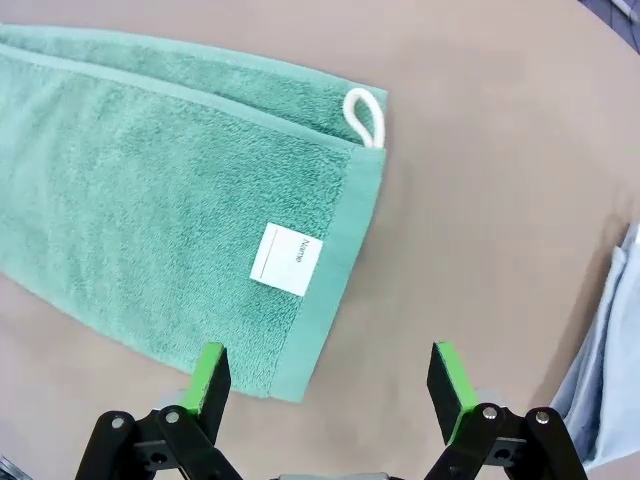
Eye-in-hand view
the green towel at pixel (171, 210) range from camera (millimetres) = 194
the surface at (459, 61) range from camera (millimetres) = 180
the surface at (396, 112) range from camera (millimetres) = 186
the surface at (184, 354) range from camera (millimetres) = 208
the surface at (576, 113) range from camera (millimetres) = 183
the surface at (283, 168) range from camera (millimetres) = 191
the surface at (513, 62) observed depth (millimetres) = 180
